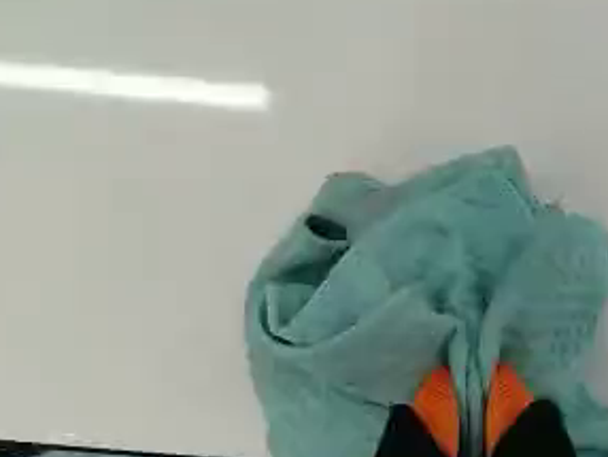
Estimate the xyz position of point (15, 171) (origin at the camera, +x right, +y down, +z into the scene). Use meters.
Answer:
(-0.130, -0.024, 0.300)

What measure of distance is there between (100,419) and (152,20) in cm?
19.2

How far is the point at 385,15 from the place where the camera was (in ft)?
0.856

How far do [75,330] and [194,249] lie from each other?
6.5 centimetres

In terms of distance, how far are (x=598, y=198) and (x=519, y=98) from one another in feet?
0.198

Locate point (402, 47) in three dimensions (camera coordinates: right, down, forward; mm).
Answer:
(48, -87, 255)

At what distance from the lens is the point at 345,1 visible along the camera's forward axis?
0.883 ft

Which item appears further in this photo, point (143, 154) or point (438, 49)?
point (143, 154)

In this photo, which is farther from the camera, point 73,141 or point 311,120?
point 73,141

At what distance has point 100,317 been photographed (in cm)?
26.9

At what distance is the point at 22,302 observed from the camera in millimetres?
282

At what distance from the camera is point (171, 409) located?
0.816 feet

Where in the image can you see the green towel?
(387, 313)

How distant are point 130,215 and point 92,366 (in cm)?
7.1

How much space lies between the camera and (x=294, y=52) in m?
0.271

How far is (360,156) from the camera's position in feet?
0.816

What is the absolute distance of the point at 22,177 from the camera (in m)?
0.298

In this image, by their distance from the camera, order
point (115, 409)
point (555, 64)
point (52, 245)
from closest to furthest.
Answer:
point (555, 64)
point (115, 409)
point (52, 245)
